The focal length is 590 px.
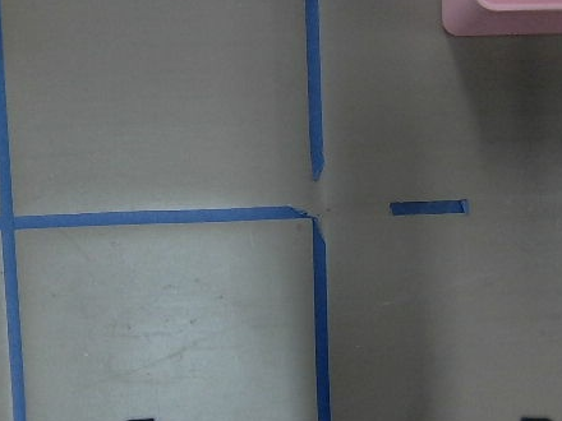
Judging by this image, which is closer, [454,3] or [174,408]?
[454,3]

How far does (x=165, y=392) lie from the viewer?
467mm

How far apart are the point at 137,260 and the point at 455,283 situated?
0.248 m

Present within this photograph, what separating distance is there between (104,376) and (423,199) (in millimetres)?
285

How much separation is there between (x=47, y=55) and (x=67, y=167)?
8.6 centimetres

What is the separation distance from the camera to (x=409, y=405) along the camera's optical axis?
0.465m

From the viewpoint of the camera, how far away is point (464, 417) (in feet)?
1.526

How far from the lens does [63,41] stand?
0.453 metres

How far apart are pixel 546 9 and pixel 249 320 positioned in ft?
0.976

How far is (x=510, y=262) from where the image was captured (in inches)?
18.01

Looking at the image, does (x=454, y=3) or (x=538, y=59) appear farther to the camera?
(x=538, y=59)

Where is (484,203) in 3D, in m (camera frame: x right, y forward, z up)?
(0.158, 0.455, 0.005)

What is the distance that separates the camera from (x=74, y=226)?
1.513 feet

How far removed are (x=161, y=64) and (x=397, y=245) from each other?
8.98 inches

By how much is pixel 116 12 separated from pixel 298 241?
0.222m

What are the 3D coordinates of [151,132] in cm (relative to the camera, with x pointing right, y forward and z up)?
(-9.9, 45.6, 6.0)

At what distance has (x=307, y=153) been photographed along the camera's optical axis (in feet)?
1.492

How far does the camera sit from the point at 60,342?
466 mm

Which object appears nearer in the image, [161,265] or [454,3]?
[454,3]

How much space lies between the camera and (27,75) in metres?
0.455

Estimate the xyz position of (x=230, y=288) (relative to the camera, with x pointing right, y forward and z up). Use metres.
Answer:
(-0.039, 0.462, -0.061)
